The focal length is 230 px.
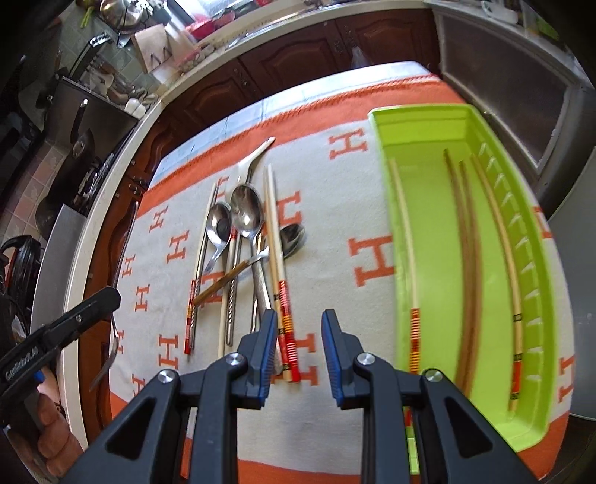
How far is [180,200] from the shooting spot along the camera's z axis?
0.349 m

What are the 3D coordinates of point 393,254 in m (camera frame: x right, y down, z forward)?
(0.078, -0.002, 0.178)

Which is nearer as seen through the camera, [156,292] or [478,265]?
[478,265]

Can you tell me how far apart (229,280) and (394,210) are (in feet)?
0.554

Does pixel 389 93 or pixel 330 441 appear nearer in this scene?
pixel 330 441

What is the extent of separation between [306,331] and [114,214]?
59.4 cm

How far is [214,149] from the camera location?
0.369m

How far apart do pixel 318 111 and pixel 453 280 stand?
0.294 m

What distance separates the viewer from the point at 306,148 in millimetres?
268

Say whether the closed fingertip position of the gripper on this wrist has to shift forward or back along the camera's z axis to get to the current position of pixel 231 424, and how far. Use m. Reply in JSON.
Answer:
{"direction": "back", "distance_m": 0.079}

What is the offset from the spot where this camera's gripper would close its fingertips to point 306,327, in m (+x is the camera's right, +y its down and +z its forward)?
(0.005, 0.023, 0.055)

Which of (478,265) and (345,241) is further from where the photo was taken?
(345,241)

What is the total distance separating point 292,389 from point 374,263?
12.6 centimetres

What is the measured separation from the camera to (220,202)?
275mm

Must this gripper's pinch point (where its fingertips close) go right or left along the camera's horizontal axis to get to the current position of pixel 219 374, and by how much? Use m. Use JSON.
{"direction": "left", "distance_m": 0.029}

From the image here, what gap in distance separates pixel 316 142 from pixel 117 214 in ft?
1.809

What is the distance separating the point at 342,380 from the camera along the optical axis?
0.072 m

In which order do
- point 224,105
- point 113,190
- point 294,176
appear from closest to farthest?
point 294,176 < point 113,190 < point 224,105

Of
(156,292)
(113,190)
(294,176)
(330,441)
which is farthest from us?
(113,190)

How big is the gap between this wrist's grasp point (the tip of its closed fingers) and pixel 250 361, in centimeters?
5.4

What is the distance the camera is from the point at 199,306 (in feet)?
0.791

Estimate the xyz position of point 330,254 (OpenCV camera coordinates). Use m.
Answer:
(0.028, -0.002, 0.201)

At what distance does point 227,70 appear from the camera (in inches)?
22.97

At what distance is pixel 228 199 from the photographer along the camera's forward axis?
0.279 meters

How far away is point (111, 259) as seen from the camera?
43.4 centimetres

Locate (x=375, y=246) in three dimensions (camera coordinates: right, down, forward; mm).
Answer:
(65, -9, 187)

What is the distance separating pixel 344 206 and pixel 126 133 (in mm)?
1002
